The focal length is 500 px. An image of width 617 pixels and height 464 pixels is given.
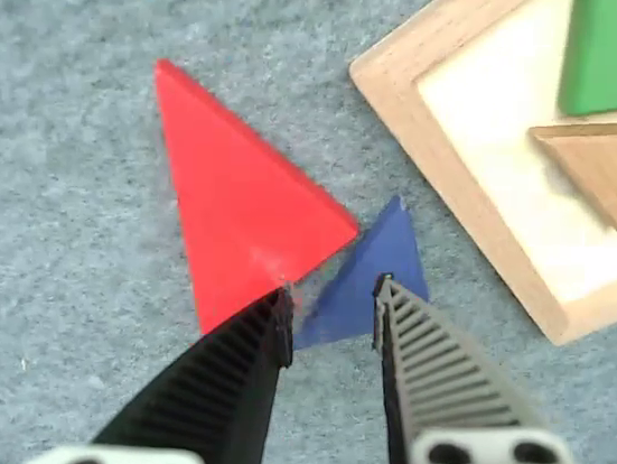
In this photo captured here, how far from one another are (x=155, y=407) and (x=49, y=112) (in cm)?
8.2

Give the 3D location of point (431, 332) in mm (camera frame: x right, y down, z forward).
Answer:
(25, 20, 103)

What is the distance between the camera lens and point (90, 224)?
14.9 cm

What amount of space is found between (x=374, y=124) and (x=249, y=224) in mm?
43

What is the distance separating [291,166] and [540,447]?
8.8 cm

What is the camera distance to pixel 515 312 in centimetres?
17.5

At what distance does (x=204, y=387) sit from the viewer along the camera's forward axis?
0.094 m

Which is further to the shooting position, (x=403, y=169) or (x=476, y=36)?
(x=403, y=169)

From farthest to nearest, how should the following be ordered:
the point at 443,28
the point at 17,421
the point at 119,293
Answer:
the point at 17,421 > the point at 119,293 > the point at 443,28

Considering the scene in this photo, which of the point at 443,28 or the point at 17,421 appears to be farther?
the point at 17,421

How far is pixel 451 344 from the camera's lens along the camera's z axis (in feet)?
0.323

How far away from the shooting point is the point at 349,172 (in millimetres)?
140

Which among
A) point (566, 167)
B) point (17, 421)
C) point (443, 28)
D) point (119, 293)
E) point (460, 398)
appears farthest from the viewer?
point (17, 421)

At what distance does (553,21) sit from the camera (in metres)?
0.114

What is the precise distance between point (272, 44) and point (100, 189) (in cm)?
6.4

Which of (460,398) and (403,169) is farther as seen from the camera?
(403,169)

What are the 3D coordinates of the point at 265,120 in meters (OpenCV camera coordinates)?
(-0.011, -0.029, 0.130)

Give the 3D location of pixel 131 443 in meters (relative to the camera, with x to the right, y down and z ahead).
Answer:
(-0.027, 0.032, 0.079)

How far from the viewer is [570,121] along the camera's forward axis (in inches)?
5.03

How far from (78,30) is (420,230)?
104 millimetres

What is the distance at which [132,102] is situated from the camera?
0.416ft

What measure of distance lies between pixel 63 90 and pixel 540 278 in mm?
142

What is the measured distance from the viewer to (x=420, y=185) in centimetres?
14.3
